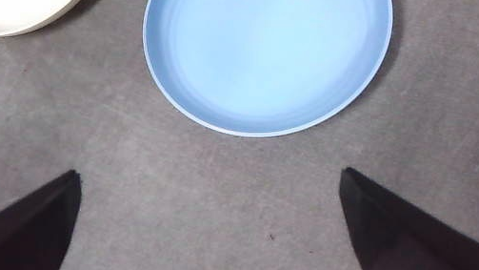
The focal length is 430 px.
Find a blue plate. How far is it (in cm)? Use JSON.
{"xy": [267, 21], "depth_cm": 37.1}
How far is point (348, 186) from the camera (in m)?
0.12
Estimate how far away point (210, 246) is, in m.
0.32
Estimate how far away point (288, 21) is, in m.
0.37
